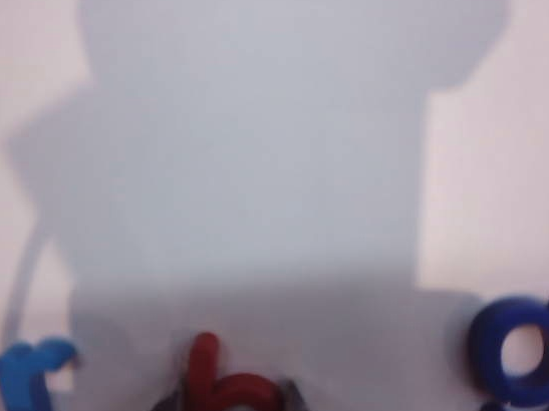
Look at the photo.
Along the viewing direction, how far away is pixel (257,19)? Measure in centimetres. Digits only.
8.4
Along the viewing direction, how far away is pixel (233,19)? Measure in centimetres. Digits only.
8.5
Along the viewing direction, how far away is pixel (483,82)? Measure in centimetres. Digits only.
8.4
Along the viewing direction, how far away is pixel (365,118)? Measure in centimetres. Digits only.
8.6
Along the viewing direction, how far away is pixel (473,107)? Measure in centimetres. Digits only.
8.5
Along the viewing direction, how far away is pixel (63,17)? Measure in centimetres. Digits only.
8.6
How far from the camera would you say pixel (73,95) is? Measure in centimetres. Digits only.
8.9
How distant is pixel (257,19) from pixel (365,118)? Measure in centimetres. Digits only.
2.7
